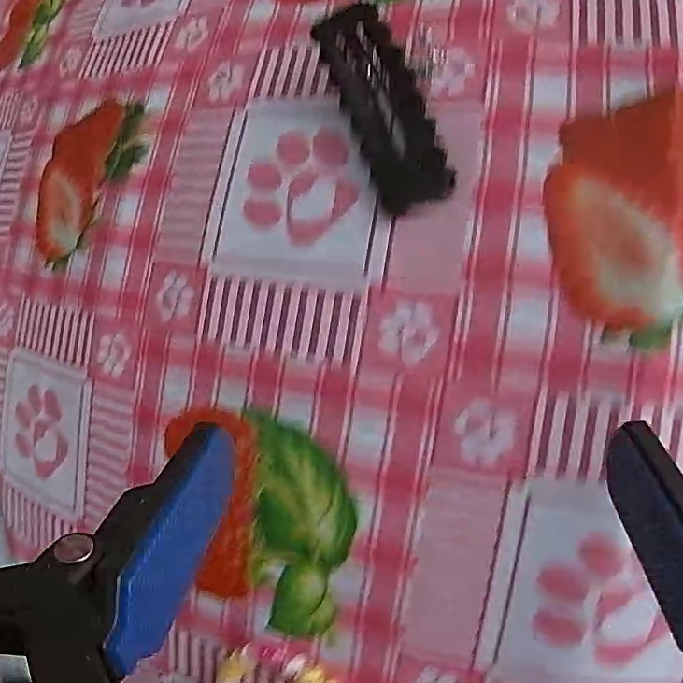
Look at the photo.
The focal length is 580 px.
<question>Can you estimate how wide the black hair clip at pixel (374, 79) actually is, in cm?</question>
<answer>Approx. 2.6 centimetres</answer>
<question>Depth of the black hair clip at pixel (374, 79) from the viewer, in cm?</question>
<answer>Approx. 19.4 centimetres</answer>
